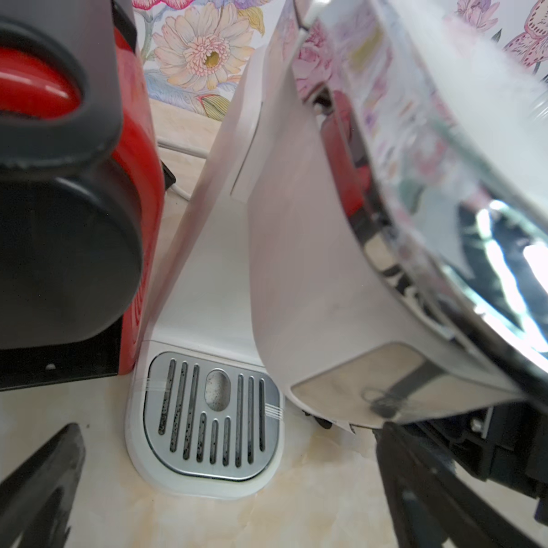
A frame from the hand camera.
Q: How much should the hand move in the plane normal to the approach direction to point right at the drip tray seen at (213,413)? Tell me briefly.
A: It's 1.3 cm to the left and 9.4 cm down.
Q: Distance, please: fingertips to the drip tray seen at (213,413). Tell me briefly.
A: About 12.8 cm straight-line.
